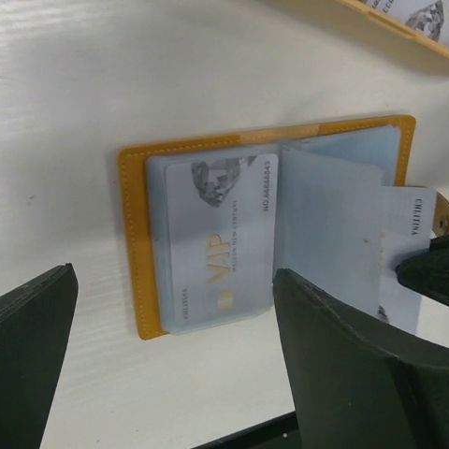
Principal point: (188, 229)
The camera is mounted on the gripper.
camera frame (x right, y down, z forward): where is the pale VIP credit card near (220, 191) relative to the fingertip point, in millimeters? (19, -34, 39)
